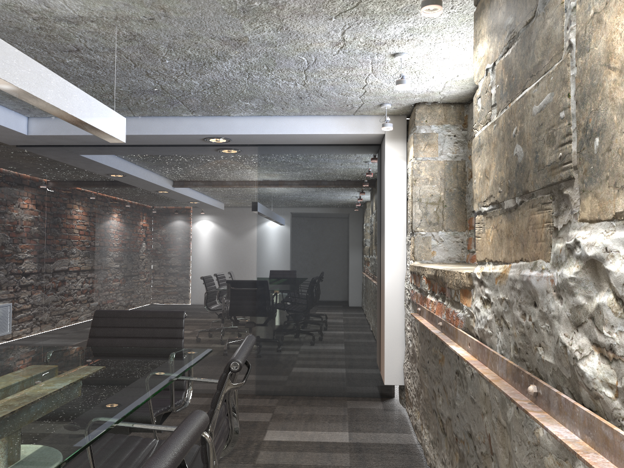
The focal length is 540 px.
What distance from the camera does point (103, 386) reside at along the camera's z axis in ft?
5.61

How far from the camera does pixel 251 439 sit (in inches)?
129

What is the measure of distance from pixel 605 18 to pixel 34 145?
4540 mm

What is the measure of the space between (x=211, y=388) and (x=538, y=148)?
3641mm

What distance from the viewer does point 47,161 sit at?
4.50 m

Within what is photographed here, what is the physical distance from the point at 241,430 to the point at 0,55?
2.64 m

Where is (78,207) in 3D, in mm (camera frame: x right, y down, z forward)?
(-1931, -219, 4466)

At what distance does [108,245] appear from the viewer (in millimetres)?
4441

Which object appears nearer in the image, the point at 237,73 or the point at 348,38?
the point at 348,38

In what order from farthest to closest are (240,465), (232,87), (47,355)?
(232,87)
(240,465)
(47,355)

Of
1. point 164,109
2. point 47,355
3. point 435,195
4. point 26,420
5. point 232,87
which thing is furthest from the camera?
point 164,109

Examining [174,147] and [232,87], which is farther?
[174,147]

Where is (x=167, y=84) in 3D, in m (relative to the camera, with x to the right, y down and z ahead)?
(-0.88, -0.91, 3.27)

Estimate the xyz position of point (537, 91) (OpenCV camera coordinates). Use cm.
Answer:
(55, -35, 132)

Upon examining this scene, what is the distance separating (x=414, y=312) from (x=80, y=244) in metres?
2.79

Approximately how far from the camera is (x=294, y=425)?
11.7 feet

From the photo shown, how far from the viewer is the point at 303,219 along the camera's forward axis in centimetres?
434

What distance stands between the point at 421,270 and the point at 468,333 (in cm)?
104

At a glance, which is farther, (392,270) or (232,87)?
(392,270)

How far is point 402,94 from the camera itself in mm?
3448

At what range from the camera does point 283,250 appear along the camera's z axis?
14.2 feet

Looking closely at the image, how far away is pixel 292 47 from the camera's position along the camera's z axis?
2672 mm

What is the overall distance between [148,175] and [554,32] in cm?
373
